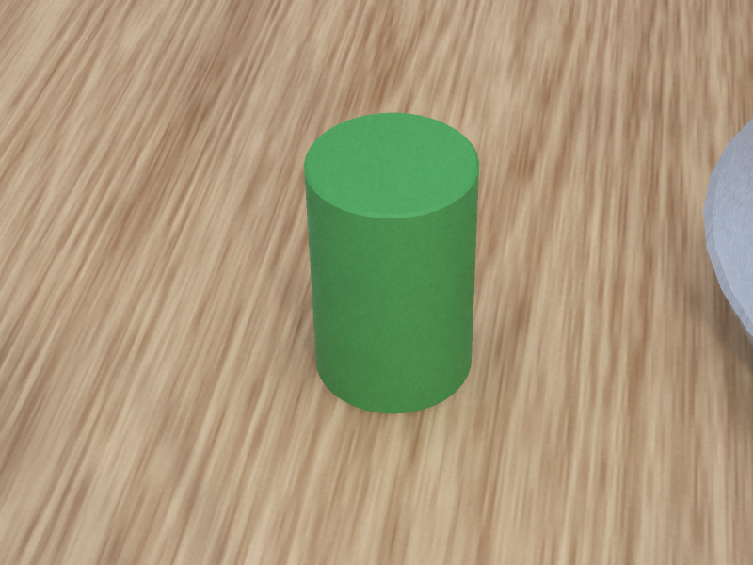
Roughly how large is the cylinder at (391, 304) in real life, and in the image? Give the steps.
Physical size ≈ 10.2 cm
Endpoints: (391, 112), (391, 412)
Apparent size = 412 - 112 = 300 px
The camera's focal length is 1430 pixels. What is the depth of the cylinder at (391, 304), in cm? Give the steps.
Distance from the camera = focal length × physical size / apparent size = 1430 × 10.2 / 300 = 48.6 cm
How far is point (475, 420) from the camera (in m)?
0.488
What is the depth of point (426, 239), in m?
0.441
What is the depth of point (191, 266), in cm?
55.1
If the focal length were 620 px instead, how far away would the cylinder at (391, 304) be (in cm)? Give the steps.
Distance from the camera = focal length × physical size / apparent size = 620 × 10.2 / 300 = 21.1 cm
